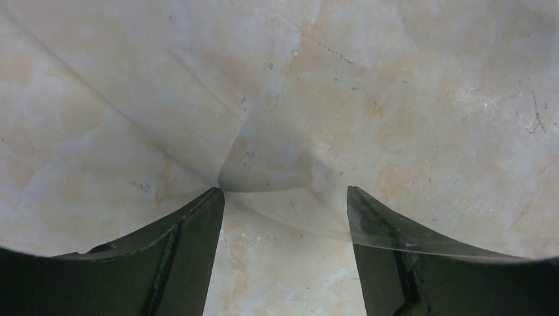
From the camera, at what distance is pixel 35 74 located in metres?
0.124

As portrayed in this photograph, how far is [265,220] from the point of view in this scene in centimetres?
16.3

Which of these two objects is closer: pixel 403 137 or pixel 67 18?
pixel 67 18

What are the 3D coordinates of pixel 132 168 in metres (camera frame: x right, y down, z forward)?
(-0.076, 0.005, 0.141)

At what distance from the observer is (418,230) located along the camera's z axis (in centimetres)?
9.1

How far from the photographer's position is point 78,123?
5.18 inches

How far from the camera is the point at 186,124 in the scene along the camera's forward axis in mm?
142

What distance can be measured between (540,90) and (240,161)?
0.645 feet

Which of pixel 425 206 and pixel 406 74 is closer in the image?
pixel 406 74

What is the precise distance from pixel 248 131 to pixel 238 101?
16 mm

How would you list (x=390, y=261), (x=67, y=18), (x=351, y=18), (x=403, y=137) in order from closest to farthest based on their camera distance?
1. (x=390, y=261)
2. (x=67, y=18)
3. (x=351, y=18)
4. (x=403, y=137)

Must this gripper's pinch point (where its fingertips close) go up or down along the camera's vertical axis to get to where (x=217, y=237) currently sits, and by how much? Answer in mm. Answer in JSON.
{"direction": "down", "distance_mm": 20}

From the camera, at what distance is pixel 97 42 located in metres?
0.126

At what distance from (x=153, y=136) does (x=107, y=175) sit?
3.0 cm

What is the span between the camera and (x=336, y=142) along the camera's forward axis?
0.527 feet

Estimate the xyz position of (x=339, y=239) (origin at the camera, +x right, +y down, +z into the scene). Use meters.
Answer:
(0.035, 0.051, 0.177)

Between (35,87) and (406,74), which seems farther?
(406,74)

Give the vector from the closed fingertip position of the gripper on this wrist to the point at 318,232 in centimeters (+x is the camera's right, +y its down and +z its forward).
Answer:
(2.0, 2.5, 2.3)

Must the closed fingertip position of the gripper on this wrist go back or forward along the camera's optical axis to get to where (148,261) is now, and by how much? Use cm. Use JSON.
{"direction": "back", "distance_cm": 8.0}

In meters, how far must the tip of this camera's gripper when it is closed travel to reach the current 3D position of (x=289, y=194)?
0.014

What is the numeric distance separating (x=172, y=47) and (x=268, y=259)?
0.412 ft

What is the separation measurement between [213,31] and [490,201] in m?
0.207

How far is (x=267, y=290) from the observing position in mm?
174

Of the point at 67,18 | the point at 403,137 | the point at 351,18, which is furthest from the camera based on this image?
the point at 403,137

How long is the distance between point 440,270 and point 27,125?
169 mm

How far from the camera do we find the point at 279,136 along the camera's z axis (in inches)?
6.03

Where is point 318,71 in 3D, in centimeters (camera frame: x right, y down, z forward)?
(1.8, -4.5, 14.9)
